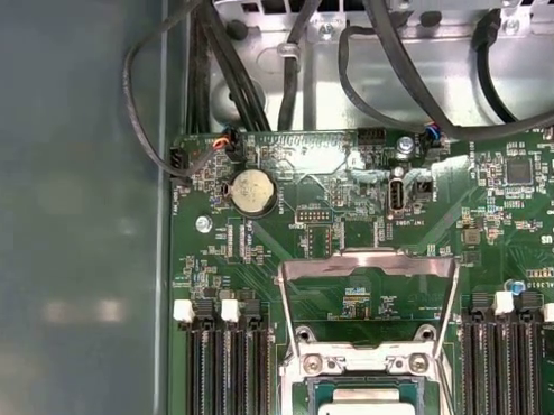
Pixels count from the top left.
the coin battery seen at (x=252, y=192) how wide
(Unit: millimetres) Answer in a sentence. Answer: The span of the coin battery seen at (x=252, y=192) from edge to edge is 21 mm.
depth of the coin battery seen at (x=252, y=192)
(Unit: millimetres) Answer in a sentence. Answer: From the look of it, the coin battery seen at (x=252, y=192) is 202 mm from the camera.
